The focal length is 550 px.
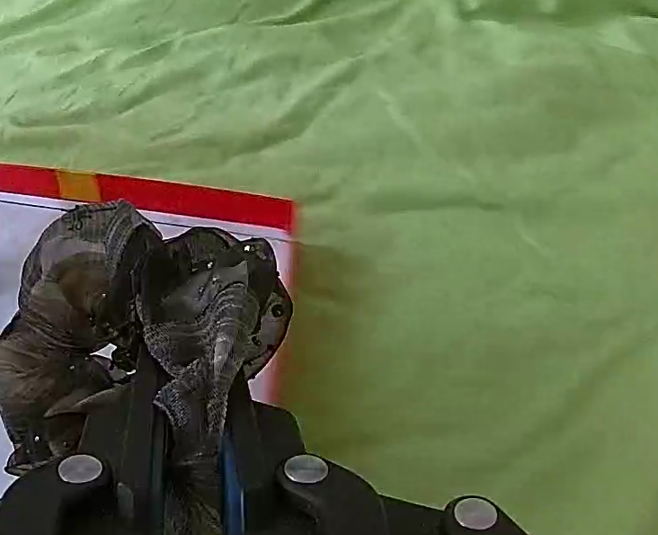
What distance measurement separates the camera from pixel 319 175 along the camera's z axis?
0.33 metres

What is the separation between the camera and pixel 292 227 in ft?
0.93

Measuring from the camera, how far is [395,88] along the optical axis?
37.4 cm

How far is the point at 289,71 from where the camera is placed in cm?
38.0

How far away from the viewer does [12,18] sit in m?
0.40

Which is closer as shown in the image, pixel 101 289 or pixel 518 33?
pixel 101 289

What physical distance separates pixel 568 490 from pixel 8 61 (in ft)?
1.61

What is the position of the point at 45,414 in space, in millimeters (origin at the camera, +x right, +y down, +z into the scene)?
(-58, 33, 104)

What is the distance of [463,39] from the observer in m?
0.41

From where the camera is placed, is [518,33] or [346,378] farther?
[518,33]

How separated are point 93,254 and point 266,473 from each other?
0.07 metres

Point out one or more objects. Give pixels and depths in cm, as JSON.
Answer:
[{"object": "grey scrunchie", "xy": [102, 307], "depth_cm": 11.2}, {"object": "red-rimmed white tray", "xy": [93, 186], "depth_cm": 28.0}]

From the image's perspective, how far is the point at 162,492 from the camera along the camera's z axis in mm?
78

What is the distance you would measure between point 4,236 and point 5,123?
0.11m

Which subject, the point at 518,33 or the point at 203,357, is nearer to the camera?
the point at 203,357

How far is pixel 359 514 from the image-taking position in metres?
0.07

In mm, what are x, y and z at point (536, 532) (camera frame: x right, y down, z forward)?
(101, 118, 219)

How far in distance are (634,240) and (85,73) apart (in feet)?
1.32
